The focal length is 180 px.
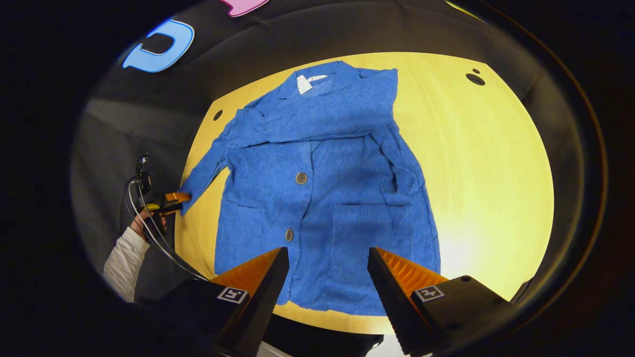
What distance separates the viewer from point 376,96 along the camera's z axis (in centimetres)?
28.6

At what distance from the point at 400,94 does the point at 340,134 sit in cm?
17.7

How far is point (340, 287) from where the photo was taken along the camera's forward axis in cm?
22.5

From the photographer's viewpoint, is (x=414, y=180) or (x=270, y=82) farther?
(x=270, y=82)

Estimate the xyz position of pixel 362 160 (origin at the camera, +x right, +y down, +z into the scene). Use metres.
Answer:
(0.073, -0.034, 0.274)

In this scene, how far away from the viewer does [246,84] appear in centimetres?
55.4

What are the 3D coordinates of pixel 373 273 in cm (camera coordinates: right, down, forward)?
(4.7, 8.9, 11.8)

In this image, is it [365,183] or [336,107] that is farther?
[336,107]

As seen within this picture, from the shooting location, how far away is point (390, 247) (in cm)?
21.6

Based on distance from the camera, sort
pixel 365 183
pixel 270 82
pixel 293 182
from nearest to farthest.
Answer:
pixel 365 183 < pixel 293 182 < pixel 270 82

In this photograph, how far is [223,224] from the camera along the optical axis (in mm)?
360

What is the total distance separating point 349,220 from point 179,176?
3.450 ft

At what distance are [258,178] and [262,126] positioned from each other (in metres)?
0.148

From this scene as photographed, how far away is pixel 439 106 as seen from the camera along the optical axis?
0.835 feet

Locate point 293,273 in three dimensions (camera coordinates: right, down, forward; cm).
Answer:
(-4.2, 18.2, 24.8)

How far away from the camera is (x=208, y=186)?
1.484 ft

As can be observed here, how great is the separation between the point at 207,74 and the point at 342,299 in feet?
2.712

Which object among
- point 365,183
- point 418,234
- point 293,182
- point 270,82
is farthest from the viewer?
point 270,82

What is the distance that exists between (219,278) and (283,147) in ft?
0.999

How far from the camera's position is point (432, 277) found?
2.96 inches

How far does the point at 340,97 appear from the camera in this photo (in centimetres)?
32.3

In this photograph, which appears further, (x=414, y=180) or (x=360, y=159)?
(x=360, y=159)
